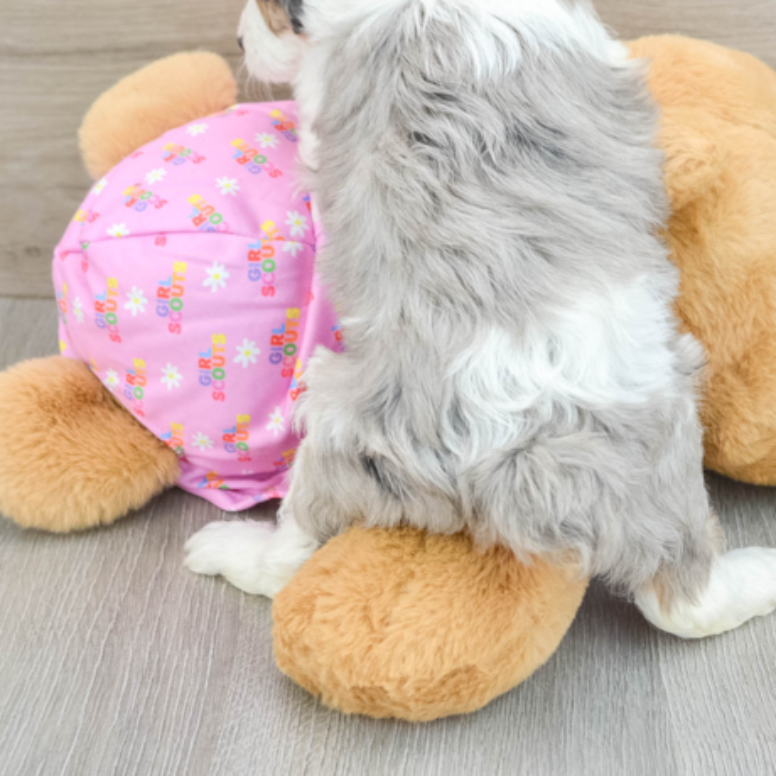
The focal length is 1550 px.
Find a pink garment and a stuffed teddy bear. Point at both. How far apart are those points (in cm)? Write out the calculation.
Pink garment: at (201, 296), depth ≈ 63.2 cm
Stuffed teddy bear: at (763, 409), depth ≈ 65.4 cm
Difference in the image plane ≈ 23.8 cm
Depth difference = 65.4 - 63.2 = 2.2 cm
Total distance = sqrt(difference in the image plane^2 + depth difference^2) = sqrt(23.8^2 + 2.2^2) = 23.9 cm
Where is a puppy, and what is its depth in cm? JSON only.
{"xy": [478, 243], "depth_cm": 55.3}
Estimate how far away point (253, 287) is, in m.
0.636
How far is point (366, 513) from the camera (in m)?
0.576
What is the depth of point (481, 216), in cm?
55.6
